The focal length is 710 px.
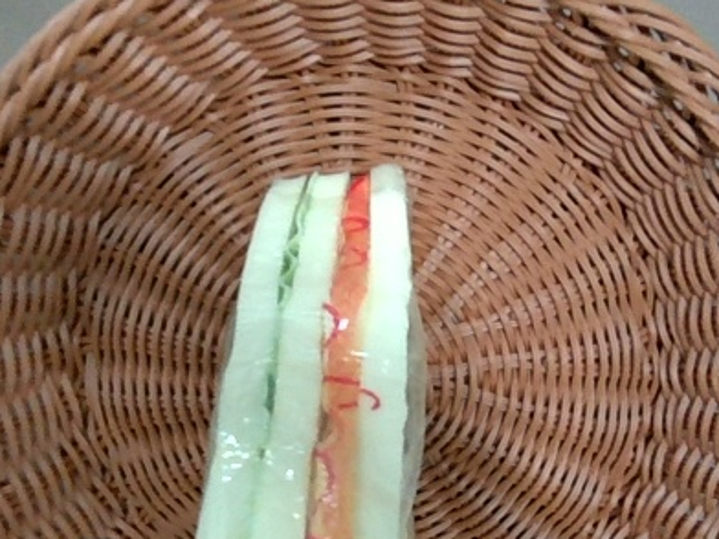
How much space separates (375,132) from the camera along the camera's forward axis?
25.4 cm

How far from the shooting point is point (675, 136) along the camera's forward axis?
21.8cm

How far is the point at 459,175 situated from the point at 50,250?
0.479 feet

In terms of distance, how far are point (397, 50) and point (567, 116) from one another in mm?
62

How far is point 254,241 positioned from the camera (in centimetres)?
21.9

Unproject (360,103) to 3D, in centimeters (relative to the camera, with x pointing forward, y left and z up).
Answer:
(25.6, -0.1, 5.8)

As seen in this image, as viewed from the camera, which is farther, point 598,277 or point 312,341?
point 598,277

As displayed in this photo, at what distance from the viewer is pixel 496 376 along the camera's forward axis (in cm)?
25.7

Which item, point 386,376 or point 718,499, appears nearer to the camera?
point 386,376

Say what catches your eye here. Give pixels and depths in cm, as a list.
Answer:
- basket (657, 296): 25.6 cm

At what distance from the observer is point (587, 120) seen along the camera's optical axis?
239 millimetres

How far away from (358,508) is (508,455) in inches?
4.32

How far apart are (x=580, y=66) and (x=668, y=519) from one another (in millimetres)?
157

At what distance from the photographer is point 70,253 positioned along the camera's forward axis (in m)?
0.262

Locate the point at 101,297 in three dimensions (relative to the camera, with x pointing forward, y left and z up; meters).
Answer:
(0.267, 0.095, -0.011)

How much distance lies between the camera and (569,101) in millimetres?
240

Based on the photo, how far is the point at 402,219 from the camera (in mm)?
216

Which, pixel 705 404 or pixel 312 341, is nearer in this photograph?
pixel 312 341
